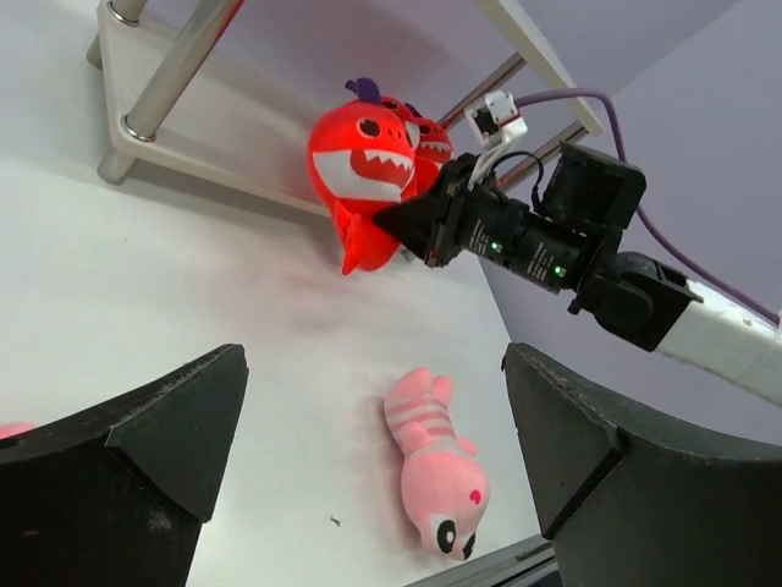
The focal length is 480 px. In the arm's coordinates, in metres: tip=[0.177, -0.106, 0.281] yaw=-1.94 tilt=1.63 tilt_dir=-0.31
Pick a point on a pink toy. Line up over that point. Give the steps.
Pink toy: at (444, 479)
Spot straight below the gripper: (74, 549)
Gap right in the image ≈ 0.275 m
Gap up in the image ≈ 0.103 m
Image right, in the arm's axes = (cos(yaw), sin(yaw)) = (cos(-1.94), sin(-1.94)) = (-0.361, -0.933)
Image up, in the arm's axes = (-sin(yaw), cos(yaw)) = (0.933, -0.361)
Move = gap right × image right + gap up × image up = 0.275 × (-0.361, -0.933) + 0.103 × (0.933, -0.361) = (-0.003, -0.294) m
Target = tip + move = (0.177, -0.106) + (-0.003, -0.294) = (0.174, -0.400) m
Distance to move = √((-0.003)² + (-0.294)²) = 0.294 m
Already lined up (within 0.02 m)? 0.294 ≥ 0.02, so no
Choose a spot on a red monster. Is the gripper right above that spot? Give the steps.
Red monster: at (359, 149)
Spot straight below the gripper: (74, 549)
Gap right in the image ≈ 0.060 m
Gap up in the image ≈ 0.332 m
Image right, in the arm's axes = (cos(yaw), sin(yaw)) = (cos(-1.94), sin(-1.94)) = (-0.361, -0.933)
Image up, in the arm's axes = (-sin(yaw), cos(yaw)) = (0.933, -0.361)
Move = gap right × image right + gap up × image up = 0.060 × (-0.361, -0.933) + 0.332 × (0.933, -0.361) = (0.288, -0.176) m
Target = tip + move = (0.177, -0.106) + (0.288, -0.176) = (0.465, -0.282) m
Distance to move = √(0.288² + (-0.176)²) = 0.338 m
Lined up (within 0.02 m)? 0.338 ≥ 0.02, so no
